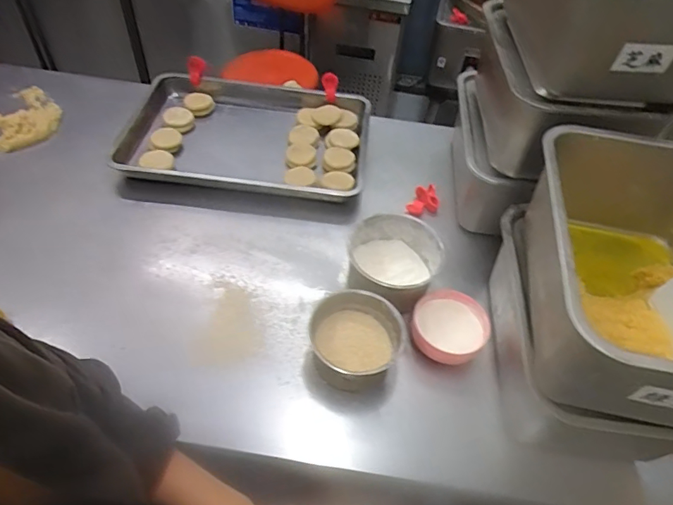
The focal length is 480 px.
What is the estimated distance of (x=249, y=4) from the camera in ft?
4.944

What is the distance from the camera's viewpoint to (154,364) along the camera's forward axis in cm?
69.2

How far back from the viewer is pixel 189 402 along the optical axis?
658 mm

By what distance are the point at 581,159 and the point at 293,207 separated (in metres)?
0.470

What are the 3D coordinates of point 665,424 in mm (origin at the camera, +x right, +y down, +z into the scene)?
(349, 183, 510)

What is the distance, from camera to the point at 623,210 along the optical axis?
696 millimetres

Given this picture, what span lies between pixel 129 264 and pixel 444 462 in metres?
0.573

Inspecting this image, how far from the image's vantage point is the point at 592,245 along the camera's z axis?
68.0 centimetres

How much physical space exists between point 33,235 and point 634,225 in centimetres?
97.1

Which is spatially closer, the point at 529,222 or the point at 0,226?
the point at 529,222

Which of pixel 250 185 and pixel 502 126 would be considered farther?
pixel 250 185

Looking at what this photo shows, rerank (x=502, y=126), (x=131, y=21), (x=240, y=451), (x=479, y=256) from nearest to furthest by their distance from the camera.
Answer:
(x=240, y=451), (x=502, y=126), (x=479, y=256), (x=131, y=21)

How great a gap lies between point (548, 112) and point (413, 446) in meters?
0.492

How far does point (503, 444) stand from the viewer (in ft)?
2.110

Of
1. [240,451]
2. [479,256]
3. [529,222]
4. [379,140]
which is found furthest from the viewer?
[379,140]

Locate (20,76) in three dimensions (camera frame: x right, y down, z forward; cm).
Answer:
(-70.5, -39.3, 107.3)

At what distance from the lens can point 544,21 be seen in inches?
26.41

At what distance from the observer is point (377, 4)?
4.996ft

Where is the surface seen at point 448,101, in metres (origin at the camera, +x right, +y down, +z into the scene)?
(0.434, -0.584, 1.861)

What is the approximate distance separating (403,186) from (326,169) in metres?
0.154

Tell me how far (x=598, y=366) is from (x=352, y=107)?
29.14 inches

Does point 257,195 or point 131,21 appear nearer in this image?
point 257,195

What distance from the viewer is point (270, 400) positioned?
26.35 inches
